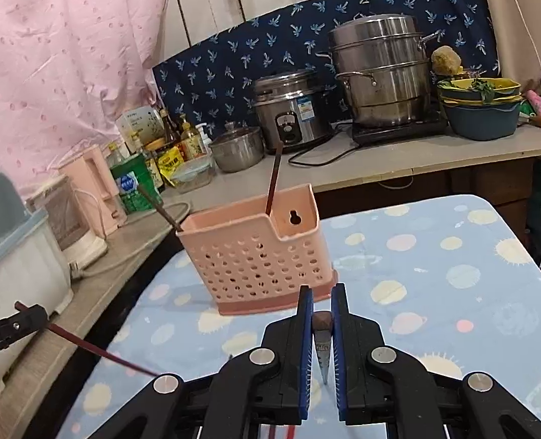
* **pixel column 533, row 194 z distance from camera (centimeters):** 70.7
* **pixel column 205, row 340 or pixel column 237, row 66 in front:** pixel column 205, row 340
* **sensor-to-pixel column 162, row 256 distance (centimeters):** 76.2
